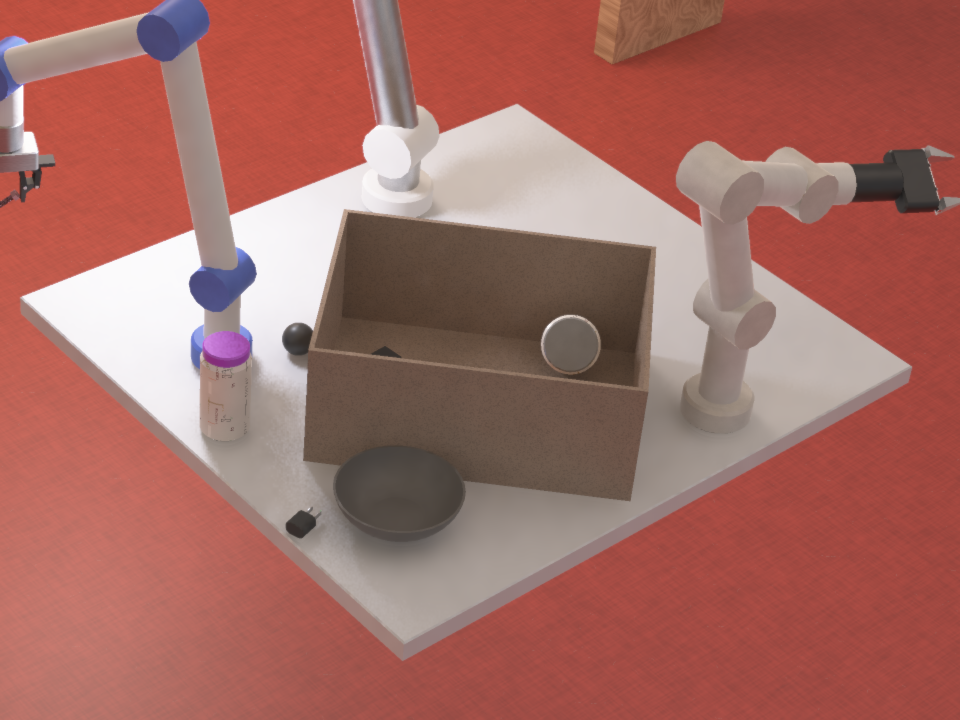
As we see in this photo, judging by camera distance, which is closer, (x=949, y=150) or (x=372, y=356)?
(x=372, y=356)

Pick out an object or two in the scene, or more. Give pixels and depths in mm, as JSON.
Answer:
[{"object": "plug", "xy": [302, 523], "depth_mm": 2668}, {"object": "bowl", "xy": [399, 492], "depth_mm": 2746}]

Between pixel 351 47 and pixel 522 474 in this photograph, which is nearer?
pixel 522 474

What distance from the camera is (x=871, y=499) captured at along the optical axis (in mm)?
3989

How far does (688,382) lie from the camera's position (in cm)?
291.4

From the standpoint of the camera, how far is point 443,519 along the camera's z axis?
2.699m

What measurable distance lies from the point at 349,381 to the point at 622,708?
1052 millimetres

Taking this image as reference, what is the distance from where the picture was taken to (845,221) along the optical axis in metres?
4.678

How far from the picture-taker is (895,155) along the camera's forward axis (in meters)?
2.959

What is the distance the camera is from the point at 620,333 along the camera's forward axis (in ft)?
9.811

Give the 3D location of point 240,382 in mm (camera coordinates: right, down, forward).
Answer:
(-287, 27, 2747)

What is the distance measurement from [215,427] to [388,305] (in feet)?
1.090

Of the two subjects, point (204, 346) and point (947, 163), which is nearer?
point (204, 346)

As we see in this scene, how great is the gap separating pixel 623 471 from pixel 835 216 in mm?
2063

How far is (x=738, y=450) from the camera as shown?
9.417 ft

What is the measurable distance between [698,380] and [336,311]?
1.540 ft

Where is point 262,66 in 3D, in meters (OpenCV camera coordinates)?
(-0.471, -0.636, 4.970)

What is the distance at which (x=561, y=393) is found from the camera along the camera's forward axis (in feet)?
8.811
